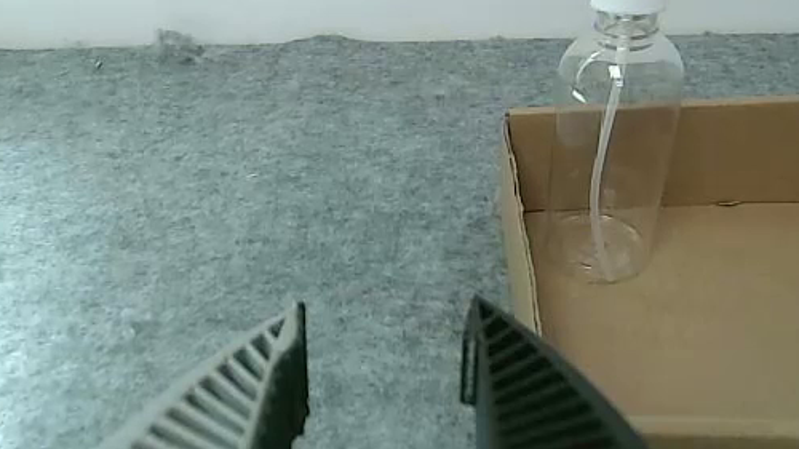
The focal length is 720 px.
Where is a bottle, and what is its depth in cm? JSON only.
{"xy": [619, 72], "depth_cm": 27.4}
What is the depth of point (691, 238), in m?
0.343
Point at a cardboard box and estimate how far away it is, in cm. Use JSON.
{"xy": [747, 352], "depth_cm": 29.0}
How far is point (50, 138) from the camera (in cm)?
48.0
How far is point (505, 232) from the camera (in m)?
0.332
